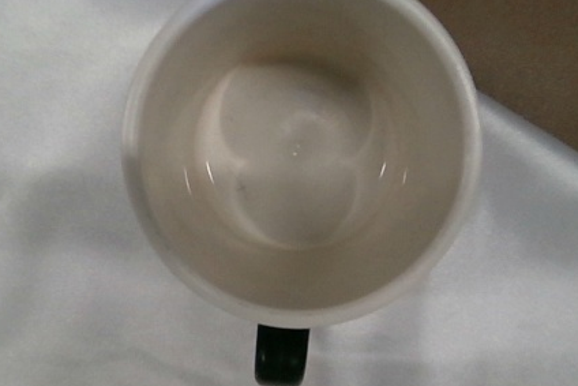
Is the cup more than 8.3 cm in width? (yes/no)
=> Yes
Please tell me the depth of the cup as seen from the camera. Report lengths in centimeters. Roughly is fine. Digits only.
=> 22
